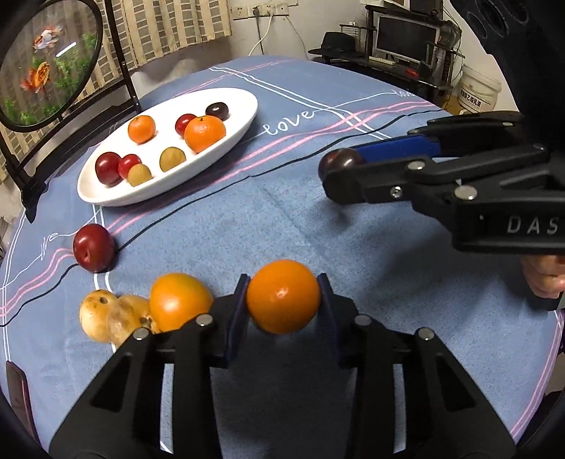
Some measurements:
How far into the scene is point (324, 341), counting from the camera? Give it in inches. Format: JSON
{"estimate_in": 4.2}
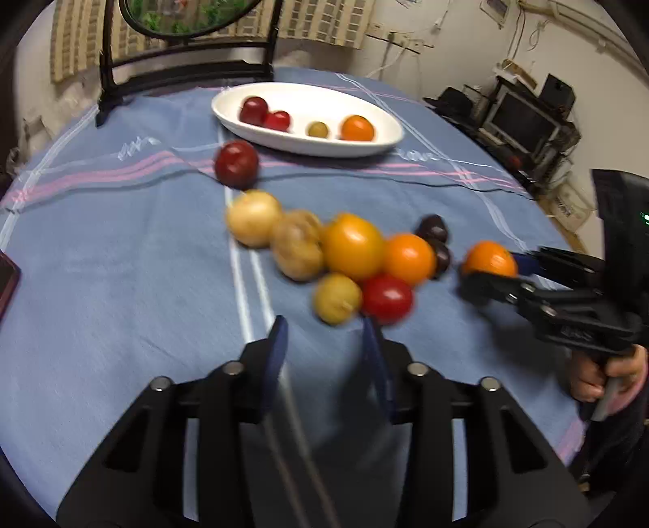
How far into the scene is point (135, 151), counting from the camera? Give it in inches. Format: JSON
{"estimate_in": 8.0}
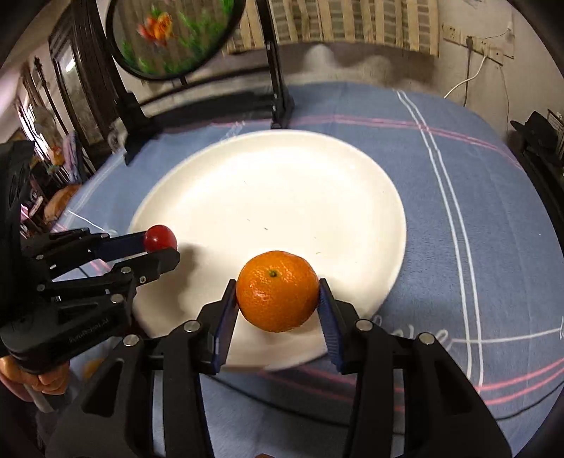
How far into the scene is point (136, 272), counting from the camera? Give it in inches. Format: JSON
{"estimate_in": 4.5}
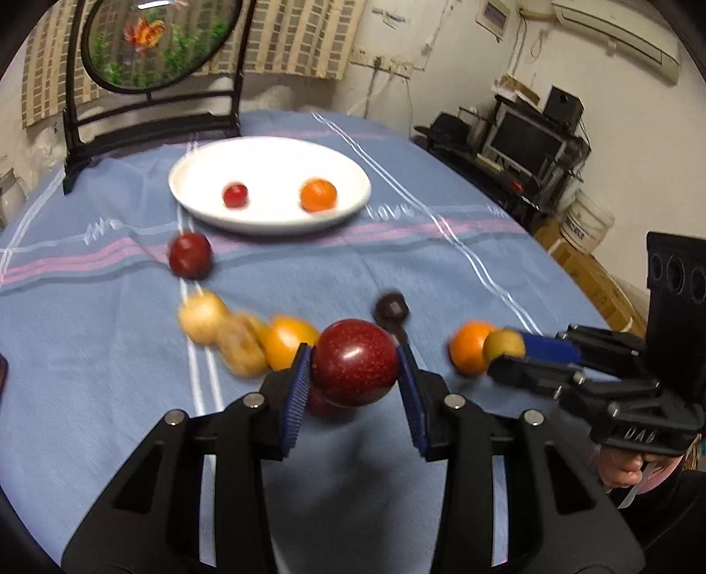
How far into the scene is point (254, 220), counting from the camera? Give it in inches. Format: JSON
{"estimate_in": 8.8}
